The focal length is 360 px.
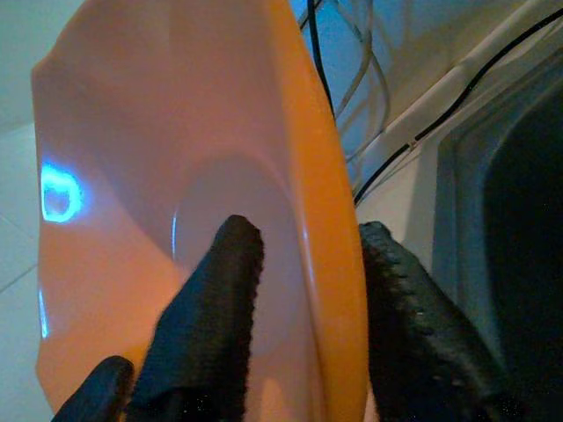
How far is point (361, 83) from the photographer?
40.4 centimetres

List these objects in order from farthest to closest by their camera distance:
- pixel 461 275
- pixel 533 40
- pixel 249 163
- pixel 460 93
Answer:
1. pixel 460 93
2. pixel 533 40
3. pixel 461 275
4. pixel 249 163

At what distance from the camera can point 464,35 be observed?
34.3 centimetres

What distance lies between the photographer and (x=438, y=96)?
1.217ft

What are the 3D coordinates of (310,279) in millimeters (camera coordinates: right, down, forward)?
(6, 14, 65)

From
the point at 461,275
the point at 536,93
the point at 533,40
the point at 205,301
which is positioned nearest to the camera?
the point at 205,301

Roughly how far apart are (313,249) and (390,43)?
0.372m

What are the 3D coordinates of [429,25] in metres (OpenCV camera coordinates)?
(0.151, -0.184, 0.350)

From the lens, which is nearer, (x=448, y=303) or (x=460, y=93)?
(x=448, y=303)

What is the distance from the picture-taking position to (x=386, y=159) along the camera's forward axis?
415 millimetres

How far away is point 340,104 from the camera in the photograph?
0.414m

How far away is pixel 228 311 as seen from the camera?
0.064 metres

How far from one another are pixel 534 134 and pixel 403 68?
17.4cm

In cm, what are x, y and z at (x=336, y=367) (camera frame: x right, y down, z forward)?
(1.0, 2.9, 6.3)

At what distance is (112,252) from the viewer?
0.676 ft

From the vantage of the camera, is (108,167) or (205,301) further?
(108,167)

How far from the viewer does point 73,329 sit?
0.651ft

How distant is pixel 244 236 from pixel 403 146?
35.6 cm

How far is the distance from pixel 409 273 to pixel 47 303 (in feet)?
0.702

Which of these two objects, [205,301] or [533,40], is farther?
[533,40]

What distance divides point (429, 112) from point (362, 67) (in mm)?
90

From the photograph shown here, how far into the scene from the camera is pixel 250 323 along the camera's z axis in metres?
0.069

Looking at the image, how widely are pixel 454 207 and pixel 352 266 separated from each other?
20.8 centimetres
